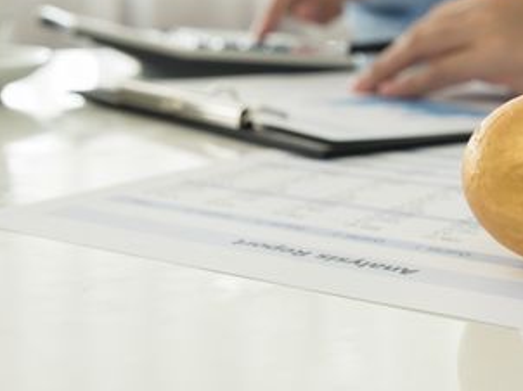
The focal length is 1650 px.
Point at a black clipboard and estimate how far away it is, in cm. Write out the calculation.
Location: (246, 121)
Edge pixels: (80, 94), (464, 139)
Size in the image = √((464 − 80)² + (139 − 94)²) = 387 px
Physical size ≈ 22.0 cm
Distance = focal length × physical size ÷ size in the image = 1650 × 22.0 ÷ 387 = 93.8 cm
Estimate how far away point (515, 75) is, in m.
1.076
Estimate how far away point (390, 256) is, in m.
0.681
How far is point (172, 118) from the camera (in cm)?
97.6
